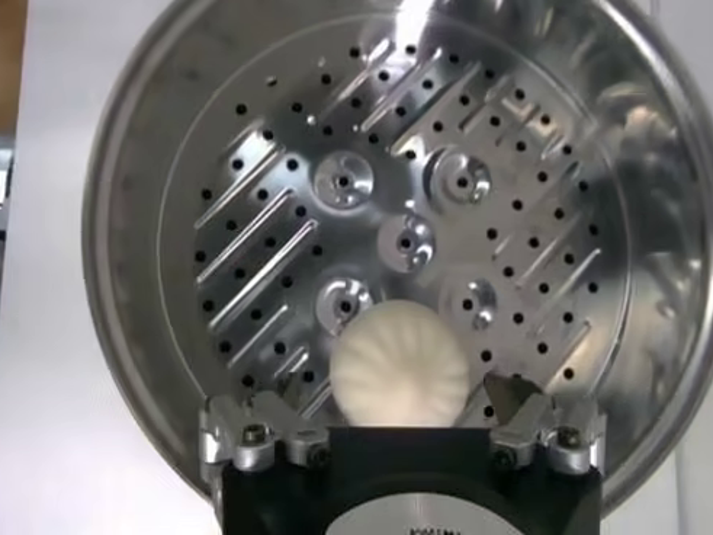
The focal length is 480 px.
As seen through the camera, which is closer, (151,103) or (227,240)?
(151,103)

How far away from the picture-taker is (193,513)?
397 mm

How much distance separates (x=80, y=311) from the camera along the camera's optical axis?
410 mm

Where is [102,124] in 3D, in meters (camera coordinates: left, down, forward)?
(0.109, -0.061, 0.206)

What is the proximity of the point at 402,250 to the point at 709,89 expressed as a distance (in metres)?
0.409

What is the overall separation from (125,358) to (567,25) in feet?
0.900

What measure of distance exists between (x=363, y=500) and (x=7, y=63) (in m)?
1.494

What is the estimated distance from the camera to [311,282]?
10.93 inches

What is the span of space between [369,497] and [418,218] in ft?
0.594

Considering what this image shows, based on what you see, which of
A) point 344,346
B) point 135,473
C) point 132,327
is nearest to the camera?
point 132,327

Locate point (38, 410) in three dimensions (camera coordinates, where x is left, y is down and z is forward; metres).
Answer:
(0.263, 0.118, 0.399)

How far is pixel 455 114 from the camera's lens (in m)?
0.291

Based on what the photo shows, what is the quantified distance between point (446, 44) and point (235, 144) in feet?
0.474

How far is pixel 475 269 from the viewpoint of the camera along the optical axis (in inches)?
11.13

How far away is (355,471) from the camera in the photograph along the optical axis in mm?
146

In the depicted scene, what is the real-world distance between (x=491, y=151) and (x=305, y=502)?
0.756 ft

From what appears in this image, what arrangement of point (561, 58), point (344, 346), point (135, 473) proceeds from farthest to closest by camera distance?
point (135, 473) → point (561, 58) → point (344, 346)

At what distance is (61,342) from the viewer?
0.406 m

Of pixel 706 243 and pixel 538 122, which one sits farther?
pixel 538 122

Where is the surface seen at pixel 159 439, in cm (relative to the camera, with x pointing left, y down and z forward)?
(7.9, 6.9, 19.2)

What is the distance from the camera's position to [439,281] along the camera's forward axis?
0.924ft

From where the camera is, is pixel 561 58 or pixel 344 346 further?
pixel 561 58

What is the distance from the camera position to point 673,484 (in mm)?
421
